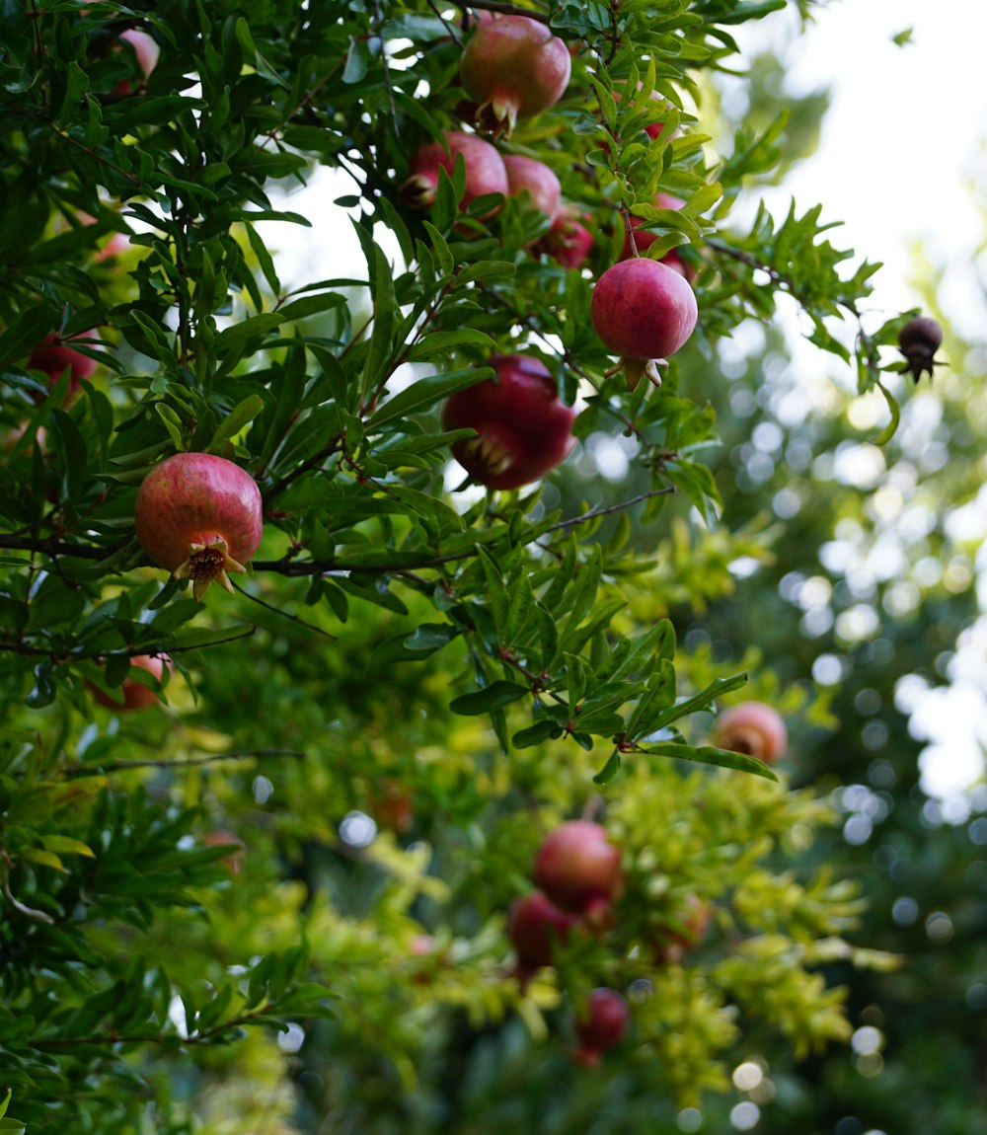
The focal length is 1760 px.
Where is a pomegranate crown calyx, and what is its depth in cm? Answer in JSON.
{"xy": [209, 567], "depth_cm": 103.4}
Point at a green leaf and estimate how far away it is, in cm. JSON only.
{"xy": [488, 698], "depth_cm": 115.0}
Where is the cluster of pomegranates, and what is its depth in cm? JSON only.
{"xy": [569, 915], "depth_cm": 201.7}
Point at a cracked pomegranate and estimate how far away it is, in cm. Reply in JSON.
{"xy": [198, 517], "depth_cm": 100.6}
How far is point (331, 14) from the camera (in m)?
1.241
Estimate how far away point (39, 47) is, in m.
1.117
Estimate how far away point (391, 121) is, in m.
1.262
